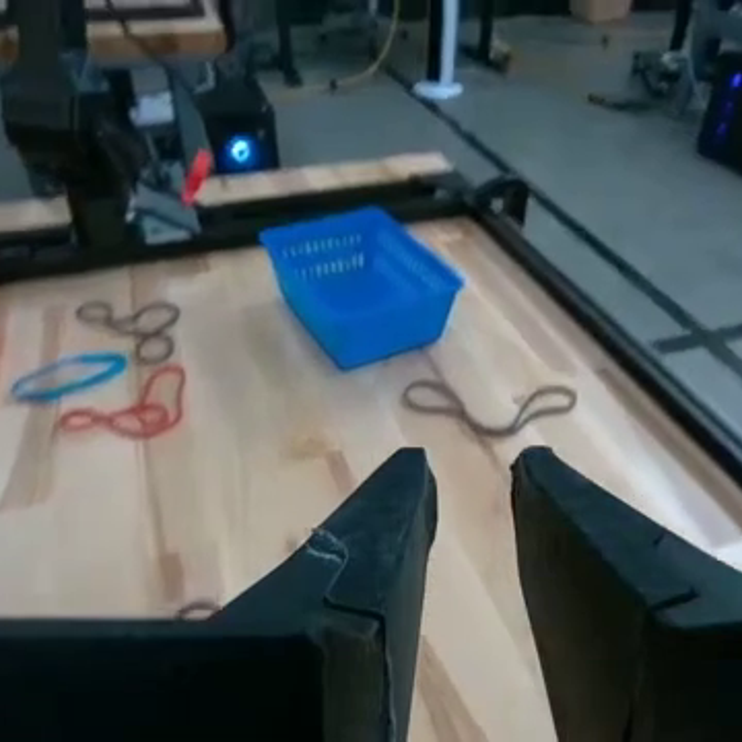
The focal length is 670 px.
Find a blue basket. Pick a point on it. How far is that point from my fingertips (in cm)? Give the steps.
Where the fingertips would meet: at (482, 480), depth ≈ 10.9 cm
Blue basket: at (367, 287), depth ≈ 60.5 cm
Ahead = object depth − fingertip depth = 60.5 − 10.9 = 49.6 cm
Right of the fingertips ≈ -5.5 cm
Down from the fingertips ≈ -8.9 cm
Straight-line distance = √(ahead² + right² + down²) = √(49.6² + (-5.5)² + (-8.9)²) = 50.7 cm
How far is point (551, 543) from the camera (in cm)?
8.5
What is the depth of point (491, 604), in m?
0.355
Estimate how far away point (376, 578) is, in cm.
6.5
